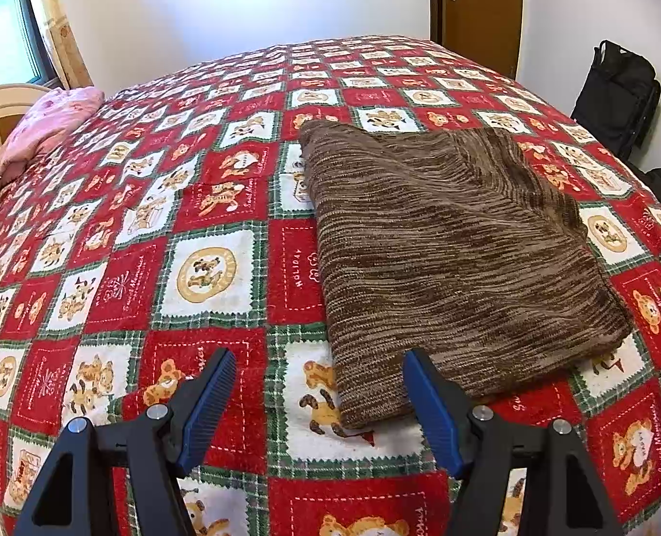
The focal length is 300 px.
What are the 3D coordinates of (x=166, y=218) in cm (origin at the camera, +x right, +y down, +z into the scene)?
(-16.9, -5.2, 27.2)

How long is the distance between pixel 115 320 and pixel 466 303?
26.0cm

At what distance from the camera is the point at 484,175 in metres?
0.224

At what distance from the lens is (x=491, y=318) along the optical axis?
155mm

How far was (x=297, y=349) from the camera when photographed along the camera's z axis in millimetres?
173

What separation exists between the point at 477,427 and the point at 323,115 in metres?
0.413

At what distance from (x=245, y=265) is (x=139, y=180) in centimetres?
27.7

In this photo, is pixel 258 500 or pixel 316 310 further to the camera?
pixel 316 310

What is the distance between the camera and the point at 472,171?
0.749ft

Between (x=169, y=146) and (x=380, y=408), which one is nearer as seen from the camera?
(x=380, y=408)

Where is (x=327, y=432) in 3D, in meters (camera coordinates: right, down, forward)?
(-0.001, 0.088, 0.142)

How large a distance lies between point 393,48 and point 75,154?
0.969m

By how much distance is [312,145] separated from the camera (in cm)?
24.5

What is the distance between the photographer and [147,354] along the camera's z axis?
172 millimetres

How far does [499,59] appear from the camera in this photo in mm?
1781

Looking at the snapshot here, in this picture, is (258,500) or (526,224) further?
(526,224)

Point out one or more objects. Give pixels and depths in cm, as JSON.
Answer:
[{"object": "red teddy-bear bedspread", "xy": [170, 212], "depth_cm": 27.8}, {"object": "folded brown knit sweater", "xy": [450, 265], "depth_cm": 17.5}]

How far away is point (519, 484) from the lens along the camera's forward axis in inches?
4.15
